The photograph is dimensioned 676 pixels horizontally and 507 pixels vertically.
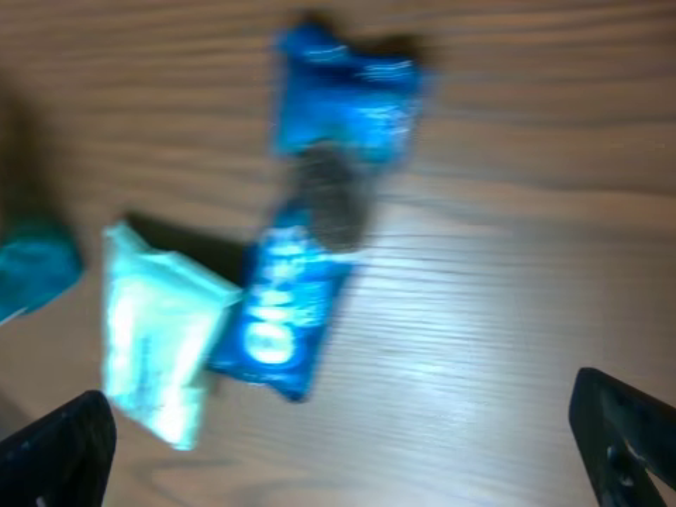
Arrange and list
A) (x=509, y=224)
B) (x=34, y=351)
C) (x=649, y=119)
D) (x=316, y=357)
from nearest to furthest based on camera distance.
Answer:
(x=649, y=119) → (x=509, y=224) → (x=316, y=357) → (x=34, y=351)

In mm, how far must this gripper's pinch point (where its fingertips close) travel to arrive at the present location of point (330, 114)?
129

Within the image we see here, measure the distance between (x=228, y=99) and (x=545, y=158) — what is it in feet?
0.471

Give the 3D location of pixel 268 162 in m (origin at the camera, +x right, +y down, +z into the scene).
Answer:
(-0.034, -0.044, 0.222)

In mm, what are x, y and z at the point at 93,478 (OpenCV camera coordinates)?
(-45, 42, 83)

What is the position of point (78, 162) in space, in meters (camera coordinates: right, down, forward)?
(-0.147, -0.051, 0.253)

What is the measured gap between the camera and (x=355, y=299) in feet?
0.797

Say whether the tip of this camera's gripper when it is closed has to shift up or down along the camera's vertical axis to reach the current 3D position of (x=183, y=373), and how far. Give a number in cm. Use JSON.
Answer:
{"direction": "down", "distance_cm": 3.3}

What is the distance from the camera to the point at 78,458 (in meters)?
0.078

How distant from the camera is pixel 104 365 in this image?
320 millimetres

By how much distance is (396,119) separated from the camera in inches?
7.40

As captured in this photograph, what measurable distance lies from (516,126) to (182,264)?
0.178 meters

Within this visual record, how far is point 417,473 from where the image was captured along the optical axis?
0.282 m

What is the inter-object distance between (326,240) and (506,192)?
3.21 inches

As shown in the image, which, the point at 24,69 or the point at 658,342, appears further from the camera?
the point at 24,69

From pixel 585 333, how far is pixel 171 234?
0.722 ft

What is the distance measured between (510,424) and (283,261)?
154 mm

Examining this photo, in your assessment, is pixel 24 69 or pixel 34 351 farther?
pixel 34 351

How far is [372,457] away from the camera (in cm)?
28.7

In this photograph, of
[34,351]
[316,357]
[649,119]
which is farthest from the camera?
[34,351]

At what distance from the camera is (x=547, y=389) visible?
234mm

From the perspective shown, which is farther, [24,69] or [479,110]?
[24,69]

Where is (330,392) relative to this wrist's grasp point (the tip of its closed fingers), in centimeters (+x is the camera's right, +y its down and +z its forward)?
(-0.2, 4.9, 17.9)

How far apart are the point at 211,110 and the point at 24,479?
0.186 meters

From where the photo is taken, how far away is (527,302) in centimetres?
21.8

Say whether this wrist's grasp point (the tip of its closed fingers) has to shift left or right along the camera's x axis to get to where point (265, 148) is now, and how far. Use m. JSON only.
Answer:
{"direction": "left", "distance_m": 0.033}

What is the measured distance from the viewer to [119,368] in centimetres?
27.9
